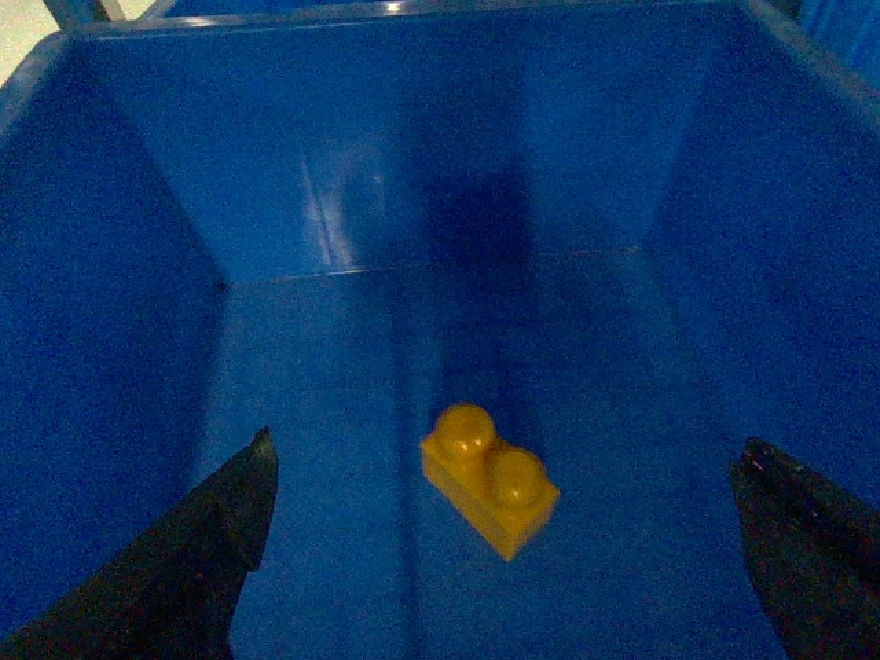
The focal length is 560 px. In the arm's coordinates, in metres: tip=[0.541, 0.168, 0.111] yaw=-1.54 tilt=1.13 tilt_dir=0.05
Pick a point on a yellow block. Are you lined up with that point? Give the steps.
Yellow block: at (488, 476)
Where the gripper would land, going straight down: (496, 616)
Gap right in the image ≈ 0.000 m
Gap up in the image ≈ 0.048 m
Image right, in the arm's axes = (cos(yaw), sin(yaw)) = (cos(-1.54), sin(-1.54)) = (0.031, -1.000)
Image up, in the arm's axes = (-sin(yaw), cos(yaw)) = (1.000, 0.031)
Move = gap right × image right + gap up × image up = 0.000 × (0.031, -1.000) + 0.048 × (1.000, 0.031) = (0.048, 0.001) m
Target = tip + move = (0.541, 0.168) + (0.048, 0.001) = (0.589, 0.169) m
Length of the move = √(0.048² + 0.001²) = 0.048 m
Lined up (within 0.02 m)? 0.048 ≥ 0.02, so no
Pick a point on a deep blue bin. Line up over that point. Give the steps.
Deep blue bin: at (344, 165)
Where the gripper would land, going straight down: (496, 616)
Gap right in the image ≈ -0.075 m
Gap up in the image ≈ 0.241 m
Image right, in the arm's axes = (cos(yaw), sin(yaw)) = (cos(-1.54), sin(-1.54)) = (0.031, -1.000)
Image up, in the arm's axes = (-sin(yaw), cos(yaw)) = (1.000, 0.031)
Move = gap right × image right + gap up × image up = -0.075 × (0.031, -1.000) + 0.241 × (1.000, 0.031) = (0.239, 0.082) m
Target = tip + move = (0.541, 0.168) + (0.239, 0.082) = (0.780, 0.250) m
Length of the move = √(0.239² + 0.082²) = 0.253 m
Lined up already (within 0.02 m)? 0.253 ≥ 0.02, so no
